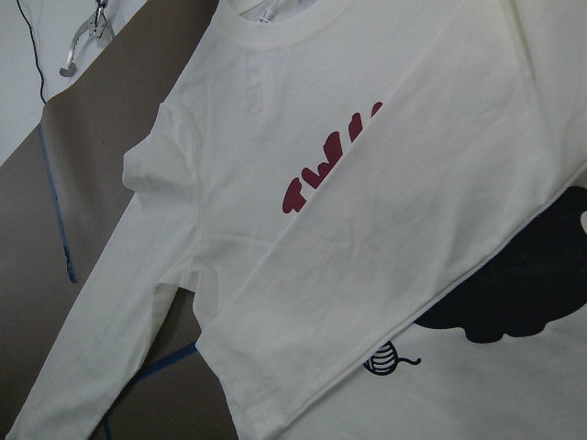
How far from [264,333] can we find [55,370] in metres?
0.337

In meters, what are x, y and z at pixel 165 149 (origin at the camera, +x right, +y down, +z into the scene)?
(-0.141, -0.075, 0.465)

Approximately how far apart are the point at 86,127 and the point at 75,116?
0.106ft

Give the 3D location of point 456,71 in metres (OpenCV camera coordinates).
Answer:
(0.120, -0.110, 0.314)

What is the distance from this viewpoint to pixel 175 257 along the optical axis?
44.7cm

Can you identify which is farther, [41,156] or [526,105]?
[41,156]

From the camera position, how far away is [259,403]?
37.3cm

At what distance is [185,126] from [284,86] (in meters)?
0.128

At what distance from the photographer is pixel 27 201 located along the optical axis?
0.619 metres

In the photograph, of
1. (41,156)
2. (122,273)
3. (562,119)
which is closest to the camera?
(562,119)

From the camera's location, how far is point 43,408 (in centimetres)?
54.7

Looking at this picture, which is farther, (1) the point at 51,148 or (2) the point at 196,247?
(1) the point at 51,148

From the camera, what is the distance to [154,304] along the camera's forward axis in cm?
45.4

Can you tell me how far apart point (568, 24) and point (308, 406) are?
1.105ft

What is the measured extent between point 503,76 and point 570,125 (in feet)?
0.184

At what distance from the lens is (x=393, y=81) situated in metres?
0.339

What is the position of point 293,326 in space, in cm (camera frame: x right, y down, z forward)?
(-0.1, 9.3, 36.3)

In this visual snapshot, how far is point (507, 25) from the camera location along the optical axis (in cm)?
29.8

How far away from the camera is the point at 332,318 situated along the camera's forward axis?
0.345m

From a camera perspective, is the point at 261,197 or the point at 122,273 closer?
the point at 261,197

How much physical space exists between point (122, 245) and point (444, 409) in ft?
1.247

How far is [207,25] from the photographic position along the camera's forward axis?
0.456 m

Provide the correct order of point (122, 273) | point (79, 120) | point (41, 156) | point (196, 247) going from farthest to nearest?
point (41, 156), point (79, 120), point (122, 273), point (196, 247)
